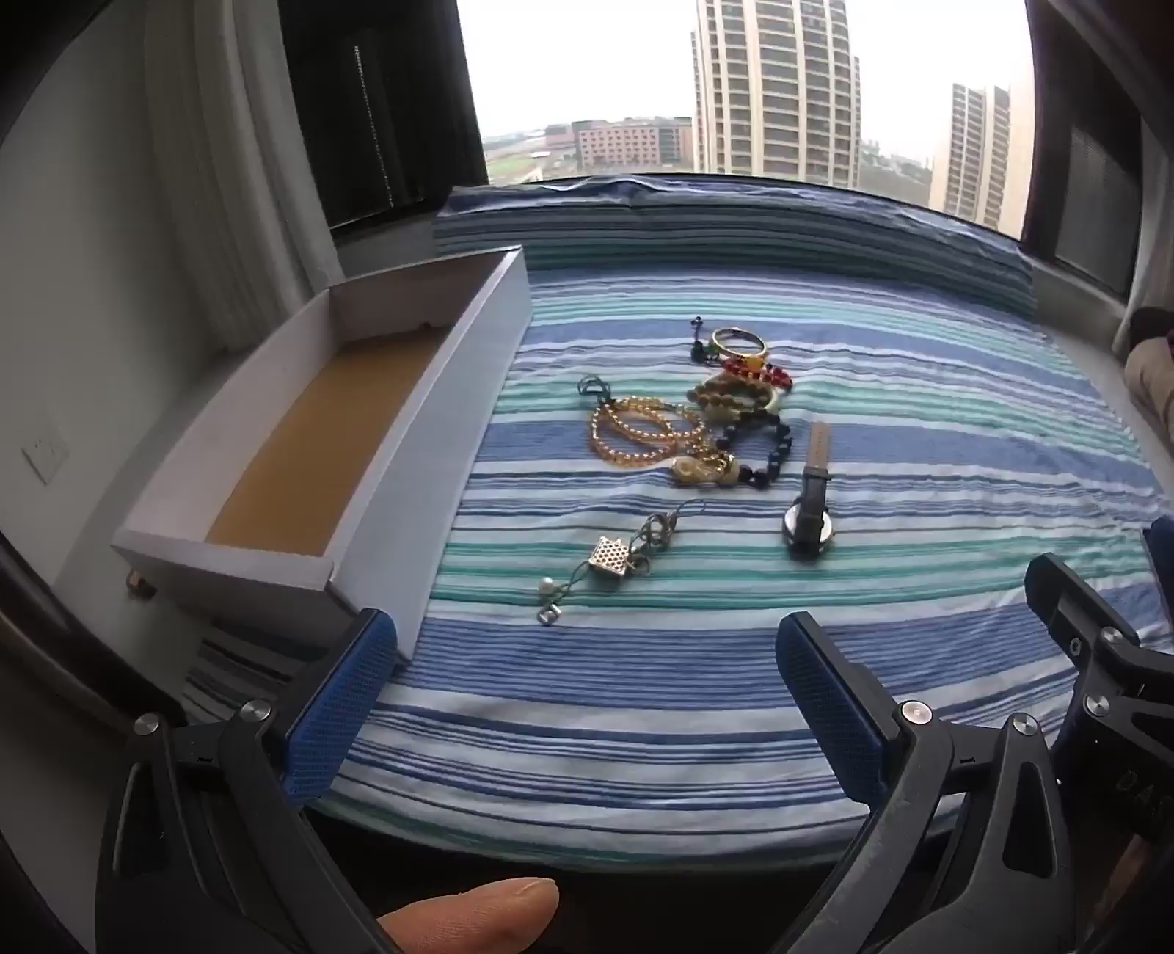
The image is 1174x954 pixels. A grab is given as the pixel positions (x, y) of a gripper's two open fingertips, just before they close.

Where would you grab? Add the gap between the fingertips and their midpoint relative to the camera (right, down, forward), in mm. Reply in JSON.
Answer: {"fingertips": [[769, 511], [841, 515]], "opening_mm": 58, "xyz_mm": [163, 22, 304]}

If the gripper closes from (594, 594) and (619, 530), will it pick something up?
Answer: Yes

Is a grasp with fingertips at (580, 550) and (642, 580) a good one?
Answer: Yes

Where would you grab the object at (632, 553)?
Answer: [[601, 586], [634, 522]]

